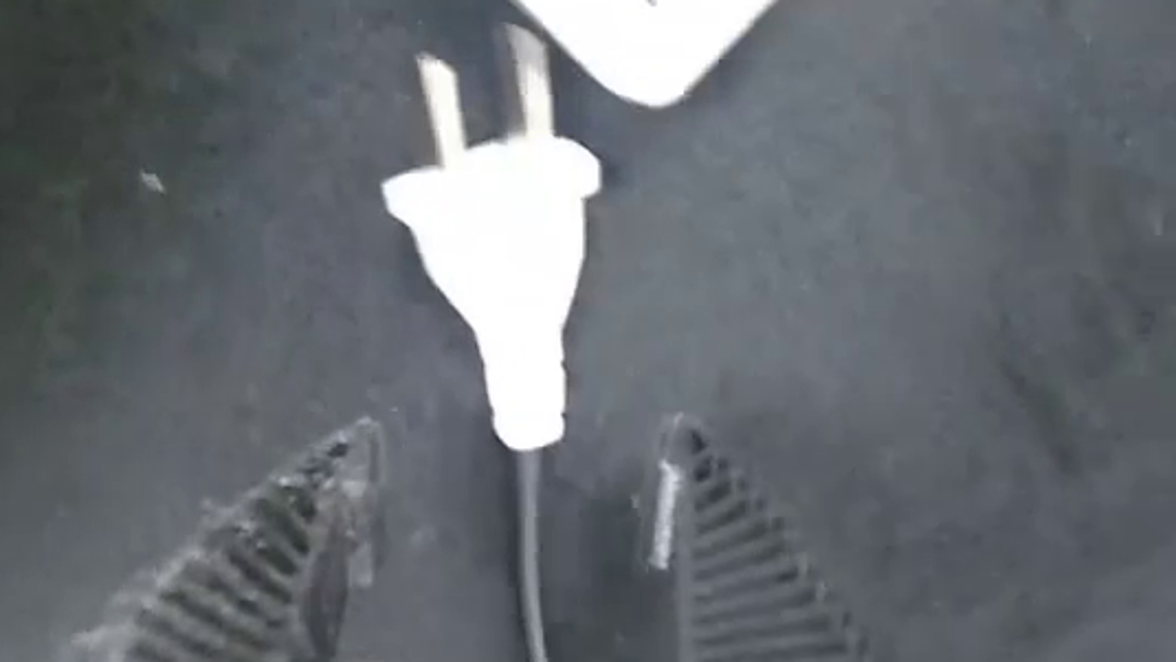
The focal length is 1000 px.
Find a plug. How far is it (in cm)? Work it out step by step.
Location: (506, 243)
Edges: (431, 276), (586, 202)
Size in the image = √((586 - 431)² + (276 - 202)²) = 172 px
Physical size ≈ 2.2 cm
Depth = focal length × physical size / size in the image = 1000 × 2.2 / 172 = 12.8 cm
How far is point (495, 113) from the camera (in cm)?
12.7
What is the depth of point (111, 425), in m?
0.137
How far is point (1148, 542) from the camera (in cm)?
14.4
